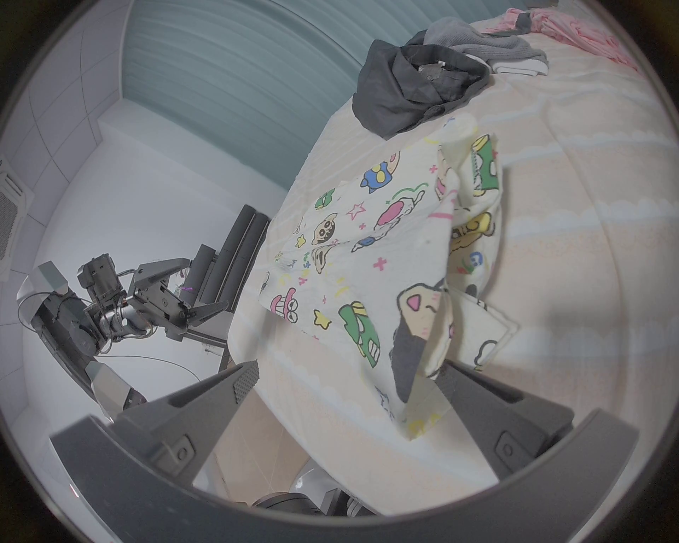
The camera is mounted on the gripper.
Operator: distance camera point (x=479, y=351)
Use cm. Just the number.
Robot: 7.6
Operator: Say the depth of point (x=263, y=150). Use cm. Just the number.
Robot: 169.8
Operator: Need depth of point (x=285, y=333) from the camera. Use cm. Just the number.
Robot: 25.6
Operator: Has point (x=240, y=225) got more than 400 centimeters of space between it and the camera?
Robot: no
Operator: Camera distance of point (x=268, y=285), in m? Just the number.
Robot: 0.224
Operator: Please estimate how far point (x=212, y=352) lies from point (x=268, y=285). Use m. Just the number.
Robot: 2.225
